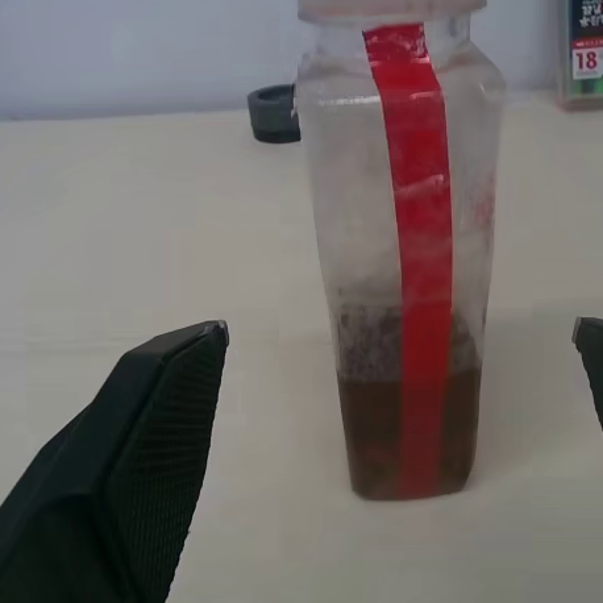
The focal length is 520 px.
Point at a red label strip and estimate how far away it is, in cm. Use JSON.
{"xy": [399, 59], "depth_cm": 11.1}
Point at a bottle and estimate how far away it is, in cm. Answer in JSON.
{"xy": [399, 99], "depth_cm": 11.0}
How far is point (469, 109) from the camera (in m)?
0.115
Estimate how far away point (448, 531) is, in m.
0.159
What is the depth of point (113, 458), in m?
0.060
